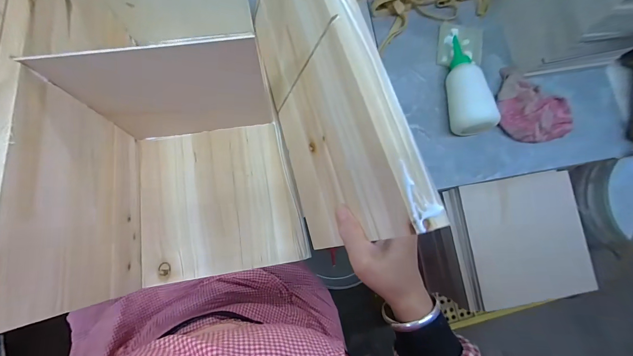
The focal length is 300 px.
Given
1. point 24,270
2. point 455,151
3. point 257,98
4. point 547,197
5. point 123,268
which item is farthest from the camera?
point 547,197

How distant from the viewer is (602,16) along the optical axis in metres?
0.352

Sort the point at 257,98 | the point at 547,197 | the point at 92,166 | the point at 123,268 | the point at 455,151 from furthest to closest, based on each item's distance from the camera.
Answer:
the point at 547,197
the point at 455,151
the point at 257,98
the point at 123,268
the point at 92,166

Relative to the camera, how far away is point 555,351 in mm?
1300

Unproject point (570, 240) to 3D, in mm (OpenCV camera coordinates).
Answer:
(419, 102, 487)

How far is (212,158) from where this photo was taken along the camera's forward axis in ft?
1.362

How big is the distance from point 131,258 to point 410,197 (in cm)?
34.3

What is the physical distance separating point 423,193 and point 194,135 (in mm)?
327

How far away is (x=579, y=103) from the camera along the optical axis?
505 mm

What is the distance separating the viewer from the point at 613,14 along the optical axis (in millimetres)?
344

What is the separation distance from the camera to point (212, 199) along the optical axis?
40.7 centimetres

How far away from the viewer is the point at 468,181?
1.510 feet

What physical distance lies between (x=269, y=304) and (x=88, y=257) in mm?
248

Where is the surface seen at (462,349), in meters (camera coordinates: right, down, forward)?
(0.150, 0.176, 0.303)

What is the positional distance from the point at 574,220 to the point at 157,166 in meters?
0.644

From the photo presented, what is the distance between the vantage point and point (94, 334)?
471 mm

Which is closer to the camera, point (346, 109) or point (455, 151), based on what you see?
point (346, 109)

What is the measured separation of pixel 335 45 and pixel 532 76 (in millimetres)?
415

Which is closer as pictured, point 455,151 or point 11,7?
point 11,7

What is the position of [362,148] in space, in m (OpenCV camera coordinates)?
(0.041, -0.026, 0.265)

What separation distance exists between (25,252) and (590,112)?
0.757 metres

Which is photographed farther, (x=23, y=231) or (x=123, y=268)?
(x=123, y=268)

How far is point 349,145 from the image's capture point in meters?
0.283
